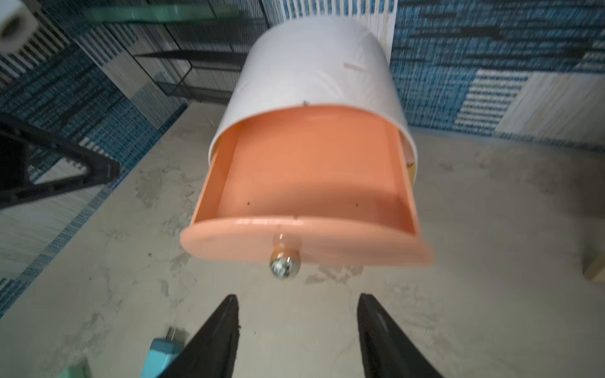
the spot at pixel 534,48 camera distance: 31.1 centimetres.
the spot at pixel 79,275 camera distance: 45.0 centimetres.
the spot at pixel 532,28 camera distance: 29.7 centimetres.
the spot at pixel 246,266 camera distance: 38.1 centimetres.
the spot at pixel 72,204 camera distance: 55.0 centimetres.
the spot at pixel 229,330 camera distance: 8.3 centimetres.
